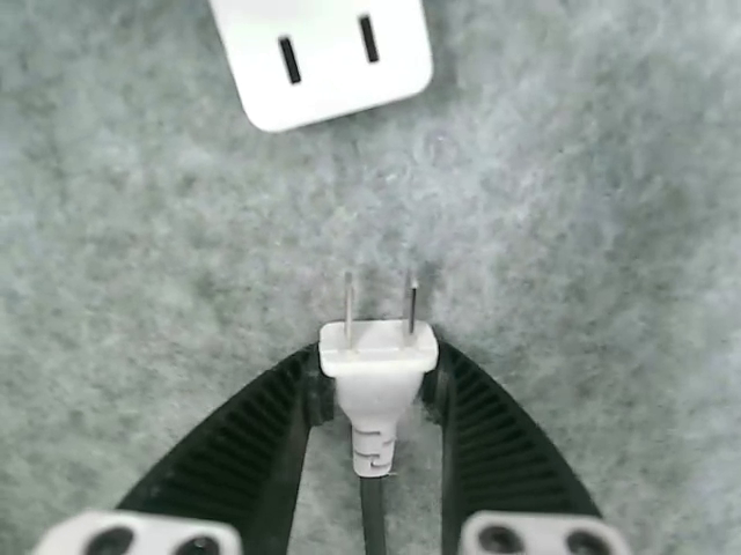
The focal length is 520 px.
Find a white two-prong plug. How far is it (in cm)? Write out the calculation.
Position in the image: (376, 353)
Endpoints: (336, 384), (438, 351)
Apparent size = √((438 − 336)² + (384 − 351)²) = 107 px
True size ≈ 2.2 cm
Distance = focal length × true size / apparent size = 520 × 2.2 / 107 = 10.7 cm
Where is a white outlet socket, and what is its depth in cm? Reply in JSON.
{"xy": [325, 47], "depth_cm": 7.7}
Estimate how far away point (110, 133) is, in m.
0.097
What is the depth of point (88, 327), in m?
0.112
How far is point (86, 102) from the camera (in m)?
0.095
